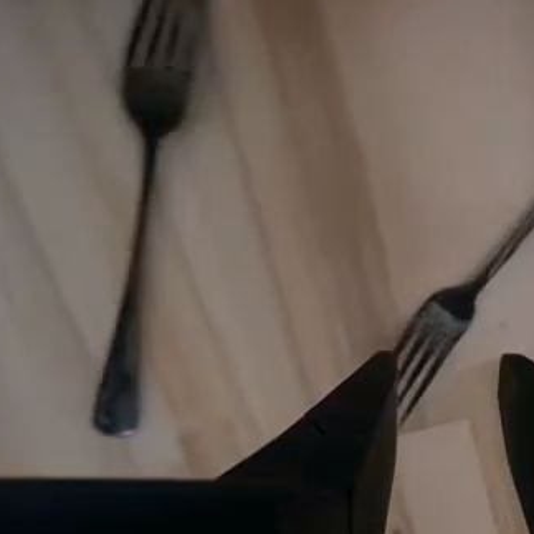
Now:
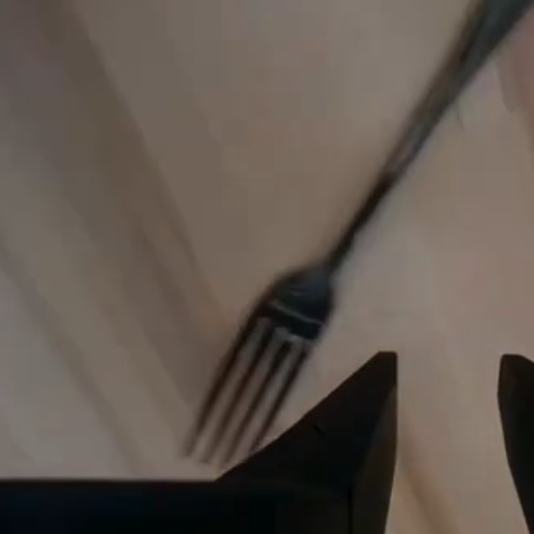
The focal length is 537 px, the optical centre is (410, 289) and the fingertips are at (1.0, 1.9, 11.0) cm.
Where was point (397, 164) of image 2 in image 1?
[528, 221]
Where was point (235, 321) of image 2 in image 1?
[405, 321]
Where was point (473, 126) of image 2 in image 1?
out of view
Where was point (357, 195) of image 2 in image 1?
[498, 241]
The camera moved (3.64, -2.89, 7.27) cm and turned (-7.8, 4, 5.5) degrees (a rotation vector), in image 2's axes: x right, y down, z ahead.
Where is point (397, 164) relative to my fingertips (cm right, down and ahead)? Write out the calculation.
Same point in image 1: (528, 221)
Lens distortion: small
Without the rotation = (528, 221) rotated by (7.8, -4, -5.5) degrees = (481, 137)
Parallax in x = 481 - 397 = 84 px
Pixels from centre = 481 - 410 = 71 px
Depth = (focal length * move right - pixels from centre * move ahead) / parallax = (537 * 3.64 - 71 * 7.27) / 84 = (1954.68 - 516.17) / 84 = 1438.51 / 84 = 17.1 cm
Right of the camera = (x - centre x) * depth / focal length = (397 - 410) * 17.1 / 537 = -0.4 cm
Down from the camera = (y - centre y) * depth / focal length = (164 - 289) * 17.1 / 537 = -4.0 cm
From the fingertips = (right, down, depth) - fingertips = (-0.4, -4.0, 17.1) - (1.0, 1.9, 11.0) = (-1.4, -5.9, 6.1) cm
Between the fingers? no
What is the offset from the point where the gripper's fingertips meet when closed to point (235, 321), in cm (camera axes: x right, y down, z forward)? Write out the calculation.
Same point in image 1: (405, 321)
Lens distortion: small
Without the rotation = (405, 321) rotated by (7.8, -4, -5.5) degrees = (367, 250)
Parallax in x = 367 - 235 = 132 px
Pixels from centre = 367 - 410 = -43 px
Depth = (focal length * move right - pixels from centre * move ahead) / parallax = (537 * 3.64 - (-43) * 7.27) / 132 = (1954.68 - (-312.61)) / 132 = 2267.29 / 132 = 17.2 cm
Right of the camera = (x - centre x) * depth / focal length = (235 - 410) * 17.2 / 537 = -5.6 cm
Down from the camera = (y - centre y) * depth / focal length = (321 - 289) * 17.2 / 537 = 1.0 cm
From the fingertips = (right, down, depth) - fingertips = (-5.6, 1.0, 17.2) - (1.0, 1.9, 11.0) = (-6.6, -0.9, 6.2) cm
Between the fingers? no
